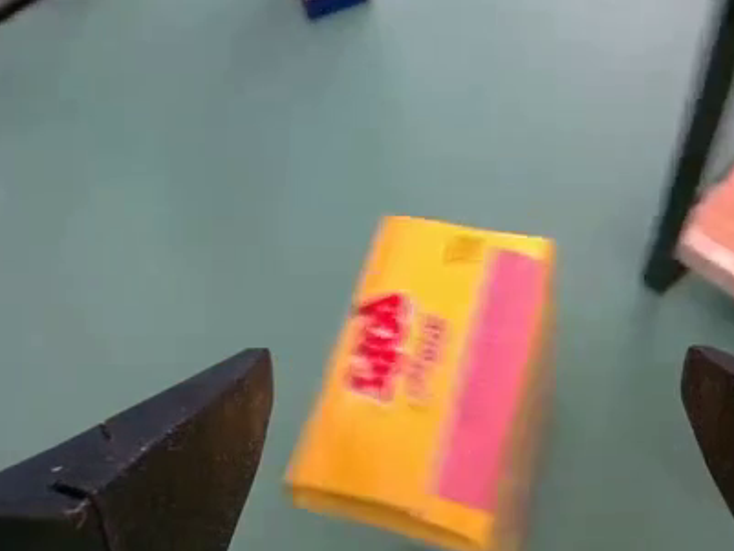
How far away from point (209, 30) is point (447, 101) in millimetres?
174

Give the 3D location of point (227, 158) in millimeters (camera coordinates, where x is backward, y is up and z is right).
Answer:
(-340, 65, -76)

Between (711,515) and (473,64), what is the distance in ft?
0.819

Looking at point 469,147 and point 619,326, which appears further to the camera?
point 469,147

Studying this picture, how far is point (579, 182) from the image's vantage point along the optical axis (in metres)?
0.277

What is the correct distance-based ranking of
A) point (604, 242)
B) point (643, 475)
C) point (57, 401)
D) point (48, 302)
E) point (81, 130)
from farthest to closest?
point (81, 130)
point (48, 302)
point (57, 401)
point (604, 242)
point (643, 475)

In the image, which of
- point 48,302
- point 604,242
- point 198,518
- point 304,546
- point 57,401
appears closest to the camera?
point 198,518

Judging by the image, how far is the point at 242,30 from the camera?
1.272 ft

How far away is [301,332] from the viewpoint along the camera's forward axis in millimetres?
278

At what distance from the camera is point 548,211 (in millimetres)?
274

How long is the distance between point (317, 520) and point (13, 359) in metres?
0.179

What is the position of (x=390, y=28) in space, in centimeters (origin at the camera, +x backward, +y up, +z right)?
(-35.8, 14.8, 1.5)

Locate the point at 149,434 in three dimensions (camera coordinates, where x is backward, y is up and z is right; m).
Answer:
(-0.075, -0.019, -0.026)

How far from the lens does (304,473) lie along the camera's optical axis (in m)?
0.121

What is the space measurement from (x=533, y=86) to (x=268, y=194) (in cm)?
15.2

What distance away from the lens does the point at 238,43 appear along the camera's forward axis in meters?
0.383

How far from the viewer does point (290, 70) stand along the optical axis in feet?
1.185

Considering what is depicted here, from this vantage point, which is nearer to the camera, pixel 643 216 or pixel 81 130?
pixel 643 216

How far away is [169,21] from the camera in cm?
40.9

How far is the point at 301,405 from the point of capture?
262 mm

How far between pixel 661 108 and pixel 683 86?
0.018 m

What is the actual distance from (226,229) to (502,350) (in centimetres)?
22.2

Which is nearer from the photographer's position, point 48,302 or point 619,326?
point 619,326
